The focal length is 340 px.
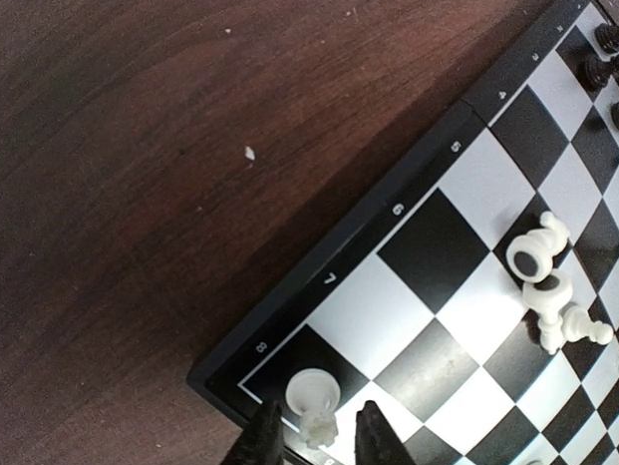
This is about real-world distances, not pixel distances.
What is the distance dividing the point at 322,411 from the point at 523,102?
0.444ft

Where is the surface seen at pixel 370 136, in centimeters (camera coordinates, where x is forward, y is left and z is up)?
(12.1, -2.3, 3.6)

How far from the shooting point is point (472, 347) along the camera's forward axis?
11.0 cm

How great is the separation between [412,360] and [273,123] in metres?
0.099

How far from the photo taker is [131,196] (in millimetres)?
116

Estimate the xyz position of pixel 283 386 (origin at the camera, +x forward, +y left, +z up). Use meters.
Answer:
(0.106, 0.009, -0.052)

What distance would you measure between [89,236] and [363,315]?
0.109 meters

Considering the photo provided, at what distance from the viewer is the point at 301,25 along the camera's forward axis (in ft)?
0.388

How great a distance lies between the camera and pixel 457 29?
123 millimetres

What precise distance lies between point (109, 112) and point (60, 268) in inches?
2.67

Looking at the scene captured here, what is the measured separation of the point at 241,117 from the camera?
0.387ft

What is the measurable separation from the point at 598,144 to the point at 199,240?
179 millimetres

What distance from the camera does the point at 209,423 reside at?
12.1 centimetres

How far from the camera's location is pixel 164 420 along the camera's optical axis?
0.392ft

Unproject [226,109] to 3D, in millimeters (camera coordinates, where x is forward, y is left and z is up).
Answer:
(118, 31, 46)

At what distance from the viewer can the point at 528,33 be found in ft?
0.360

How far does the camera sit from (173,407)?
12.0cm

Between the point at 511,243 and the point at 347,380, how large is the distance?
0.245 ft
